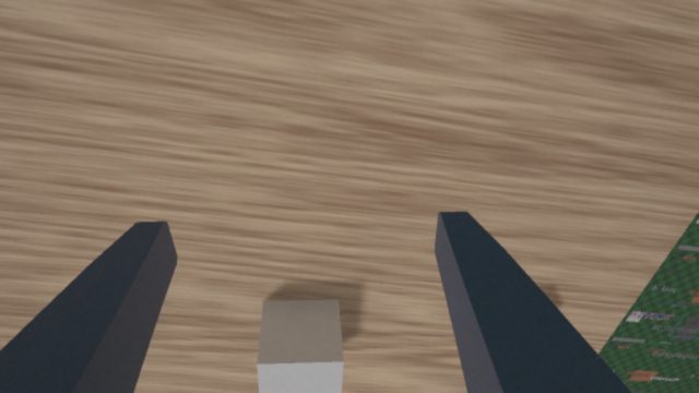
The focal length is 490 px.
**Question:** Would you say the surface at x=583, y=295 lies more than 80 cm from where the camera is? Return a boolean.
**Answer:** False

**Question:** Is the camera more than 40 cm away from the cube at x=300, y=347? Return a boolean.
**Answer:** False

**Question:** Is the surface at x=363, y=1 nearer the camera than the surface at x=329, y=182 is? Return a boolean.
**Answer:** True

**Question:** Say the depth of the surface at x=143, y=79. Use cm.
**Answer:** 23.3 cm

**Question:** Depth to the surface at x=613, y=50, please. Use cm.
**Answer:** 24.4 cm

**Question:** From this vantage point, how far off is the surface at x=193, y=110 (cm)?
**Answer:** 24.4 cm

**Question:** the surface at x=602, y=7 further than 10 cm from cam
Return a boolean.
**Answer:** True

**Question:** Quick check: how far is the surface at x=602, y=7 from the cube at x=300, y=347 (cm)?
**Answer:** 24.1 cm

